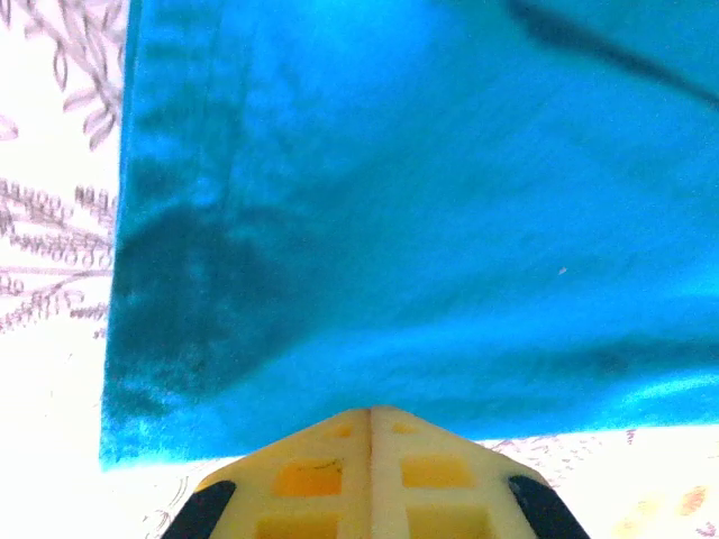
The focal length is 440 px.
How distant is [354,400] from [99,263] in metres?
0.08

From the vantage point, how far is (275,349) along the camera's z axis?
0.396ft

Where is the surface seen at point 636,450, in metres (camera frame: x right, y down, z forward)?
(0.123, 0.081, 0.195)

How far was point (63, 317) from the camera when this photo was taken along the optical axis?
98mm

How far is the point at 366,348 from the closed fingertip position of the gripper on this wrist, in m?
0.04

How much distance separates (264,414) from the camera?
127mm

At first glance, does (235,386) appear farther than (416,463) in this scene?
Yes

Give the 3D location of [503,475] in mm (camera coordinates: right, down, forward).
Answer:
(21, 30, 63)

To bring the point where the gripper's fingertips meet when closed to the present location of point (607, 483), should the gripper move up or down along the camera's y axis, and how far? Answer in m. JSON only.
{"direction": "down", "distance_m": 0.063}

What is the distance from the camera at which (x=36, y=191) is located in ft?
0.29

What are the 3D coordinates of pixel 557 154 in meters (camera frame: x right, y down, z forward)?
(0.055, -0.033, 0.124)

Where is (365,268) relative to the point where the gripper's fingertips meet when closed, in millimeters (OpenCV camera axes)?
(-1, -35, 26)

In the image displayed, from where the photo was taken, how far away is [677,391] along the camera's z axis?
176 mm

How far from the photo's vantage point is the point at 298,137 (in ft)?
0.33

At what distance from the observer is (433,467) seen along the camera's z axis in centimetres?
7.2

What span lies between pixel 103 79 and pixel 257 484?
80mm

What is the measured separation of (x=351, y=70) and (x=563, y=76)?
57 mm

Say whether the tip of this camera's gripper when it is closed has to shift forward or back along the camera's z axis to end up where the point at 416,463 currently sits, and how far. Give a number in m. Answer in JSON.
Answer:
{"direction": "back", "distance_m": 0.022}

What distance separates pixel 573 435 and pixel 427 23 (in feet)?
0.53

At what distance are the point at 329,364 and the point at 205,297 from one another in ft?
0.13

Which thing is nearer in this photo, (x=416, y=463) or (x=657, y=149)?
(x=416, y=463)

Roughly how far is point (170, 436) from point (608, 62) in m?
0.15

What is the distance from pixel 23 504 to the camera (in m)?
0.11

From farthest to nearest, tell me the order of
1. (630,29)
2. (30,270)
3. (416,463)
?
(630,29) → (30,270) → (416,463)

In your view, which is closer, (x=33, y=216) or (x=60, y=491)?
(x=33, y=216)

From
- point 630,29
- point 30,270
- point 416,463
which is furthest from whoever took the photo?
point 630,29

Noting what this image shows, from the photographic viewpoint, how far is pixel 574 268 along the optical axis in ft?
0.46
